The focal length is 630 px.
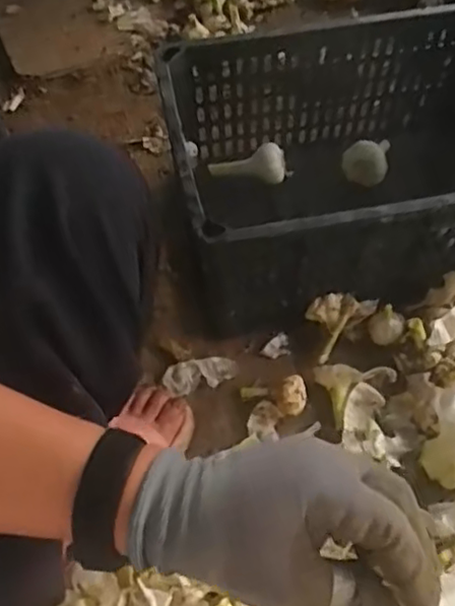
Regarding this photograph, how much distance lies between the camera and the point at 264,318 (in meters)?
0.84

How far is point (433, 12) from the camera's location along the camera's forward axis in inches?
32.54

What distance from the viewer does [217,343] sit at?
83.1 cm

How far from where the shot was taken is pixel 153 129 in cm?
105.6

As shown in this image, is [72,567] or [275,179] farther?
[275,179]

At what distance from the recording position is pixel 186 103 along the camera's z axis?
85.7 centimetres

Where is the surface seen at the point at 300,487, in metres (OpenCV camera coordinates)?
(0.033, 0.083, 0.285)

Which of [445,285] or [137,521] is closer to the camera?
[137,521]

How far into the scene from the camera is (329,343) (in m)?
0.80

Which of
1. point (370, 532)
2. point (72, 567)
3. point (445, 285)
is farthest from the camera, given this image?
point (445, 285)

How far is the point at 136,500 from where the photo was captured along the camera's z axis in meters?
0.31

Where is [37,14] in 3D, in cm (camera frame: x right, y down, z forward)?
(-35.3, -54.0, 119.6)

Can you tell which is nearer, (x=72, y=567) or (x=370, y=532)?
(x=370, y=532)

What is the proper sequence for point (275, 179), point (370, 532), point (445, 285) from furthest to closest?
point (275, 179)
point (445, 285)
point (370, 532)

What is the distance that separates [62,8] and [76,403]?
42.93 inches

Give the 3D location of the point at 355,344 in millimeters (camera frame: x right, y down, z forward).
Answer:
(171, 55, 830)

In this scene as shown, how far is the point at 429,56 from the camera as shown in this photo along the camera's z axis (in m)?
0.87

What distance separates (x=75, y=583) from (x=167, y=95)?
513 mm

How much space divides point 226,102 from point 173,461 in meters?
0.66

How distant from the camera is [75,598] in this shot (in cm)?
60.9

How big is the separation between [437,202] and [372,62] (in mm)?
320

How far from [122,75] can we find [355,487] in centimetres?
97.7

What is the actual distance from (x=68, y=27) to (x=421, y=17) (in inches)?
26.91
